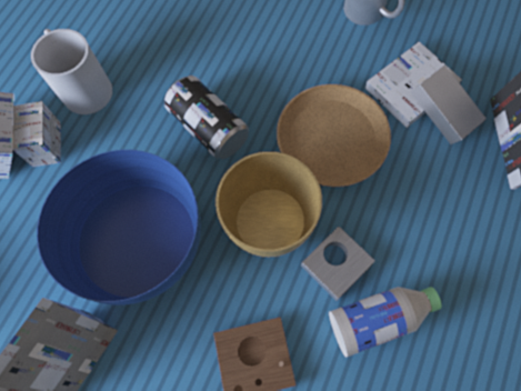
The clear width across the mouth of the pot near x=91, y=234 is 19.5 cm.
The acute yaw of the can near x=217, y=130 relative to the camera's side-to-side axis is 47 deg.
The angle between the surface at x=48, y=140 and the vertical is 0 deg.
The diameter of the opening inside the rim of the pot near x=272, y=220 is 12.8 cm.
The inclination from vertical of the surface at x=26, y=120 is 90 deg.
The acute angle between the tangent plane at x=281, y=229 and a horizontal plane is 0 deg.
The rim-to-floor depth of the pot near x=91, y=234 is 8.6 cm.
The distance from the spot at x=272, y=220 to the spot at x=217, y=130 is 15.0 cm.
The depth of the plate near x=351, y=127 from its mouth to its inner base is 1.7 cm.
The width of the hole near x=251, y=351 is 3.7 cm.
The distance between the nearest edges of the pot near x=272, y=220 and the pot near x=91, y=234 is 2.4 cm.
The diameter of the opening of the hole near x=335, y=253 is 3.4 cm.
